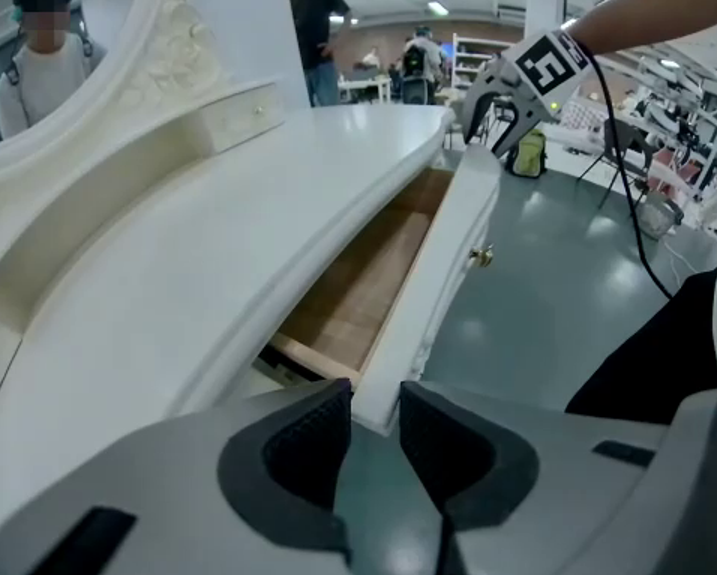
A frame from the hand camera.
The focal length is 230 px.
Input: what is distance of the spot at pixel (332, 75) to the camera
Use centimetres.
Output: 132.0 cm
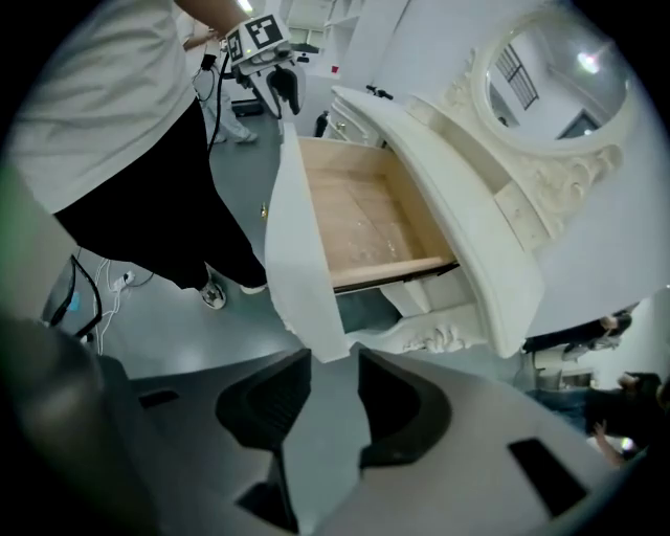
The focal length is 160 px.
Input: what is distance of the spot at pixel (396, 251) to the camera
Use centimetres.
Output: 30.6 cm
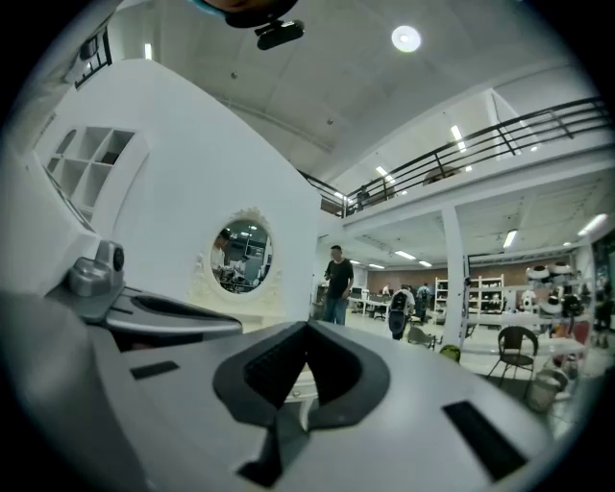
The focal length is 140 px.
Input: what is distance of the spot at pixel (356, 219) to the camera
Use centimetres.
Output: 319.7 cm
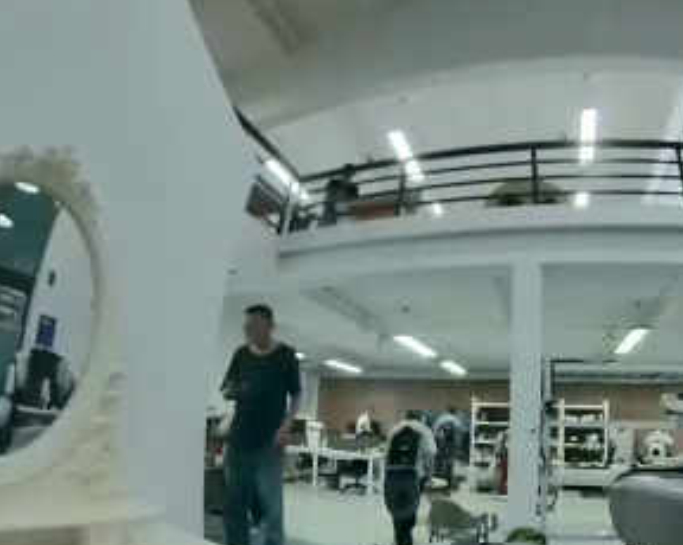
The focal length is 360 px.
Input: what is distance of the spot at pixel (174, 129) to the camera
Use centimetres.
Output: 112.7 cm
